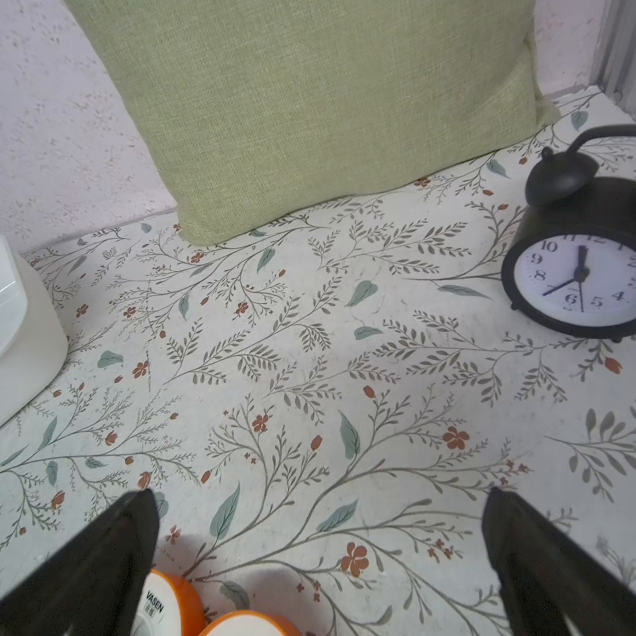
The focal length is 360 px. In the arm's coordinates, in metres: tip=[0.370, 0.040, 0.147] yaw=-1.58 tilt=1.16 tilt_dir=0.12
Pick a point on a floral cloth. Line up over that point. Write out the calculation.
Floral cloth: pixel (311, 378)
Spot straight below the gripper: (394, 569)
Gap right in the image ≈ -0.049 m
Gap up in the image ≈ 0.119 m
Image right, in the arm's axes = (cos(yaw), sin(yaw)) = (cos(-1.58), sin(-1.58)) = (-0.009, -1.000)
Image up, in the arm's axes = (-sin(yaw), cos(yaw)) = (1.000, -0.009)
Move = gap right × image right + gap up × image up = -0.049 × (-0.009, -1.000) + 0.119 × (1.000, -0.009) = (0.119, 0.048) m
Goal = tip + move = (0.370, 0.040) + (0.119, 0.048) = (0.489, 0.088) m
Distance to move = √(0.119² + 0.048²) = 0.128 m
Already lined up (within 0.02 m)? 0.128 ≥ 0.02, so no
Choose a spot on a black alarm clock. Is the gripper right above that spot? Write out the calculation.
Black alarm clock: pixel (597, 255)
Spot straight below the gripper: (394, 569)
Gap right in the image ≈ 0.139 m
Gap up in the image ≈ 0.128 m
Image right, in the arm's axes = (cos(yaw), sin(yaw)) = (cos(-1.58), sin(-1.58)) = (-0.009, -1.000)
Image up, in the arm's axes = (-sin(yaw), cos(yaw)) = (1.000, -0.009)
Move = gap right × image right + gap up × image up = 0.139 × (-0.009, -1.000) + 0.128 × (1.000, -0.009) = (0.127, -0.140) m
Goal = tip + move = (0.370, 0.040) + (0.127, -0.140) = (0.497, -0.100) m
Distance to move = √(0.127² + (-0.140)²) = 0.189 m
Lined up (within 0.02 m)? 0.189 ≥ 0.02, so no
